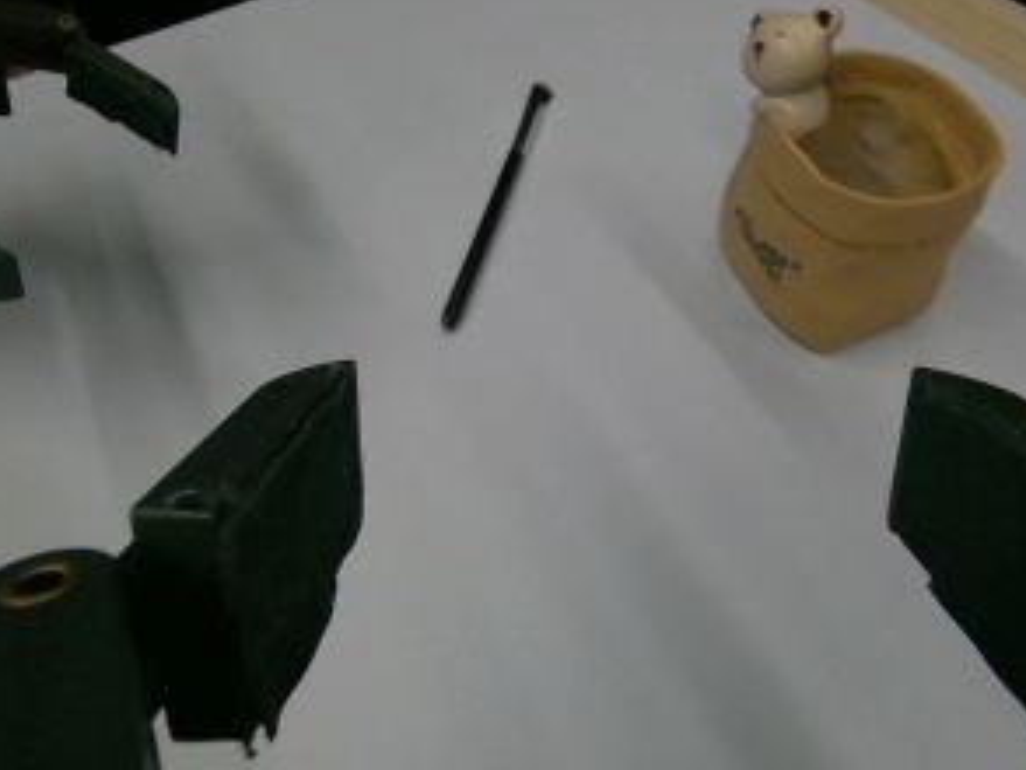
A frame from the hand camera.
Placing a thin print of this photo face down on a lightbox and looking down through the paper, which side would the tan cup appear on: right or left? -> Left.
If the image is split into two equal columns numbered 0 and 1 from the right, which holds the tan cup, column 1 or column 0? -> Column 0.
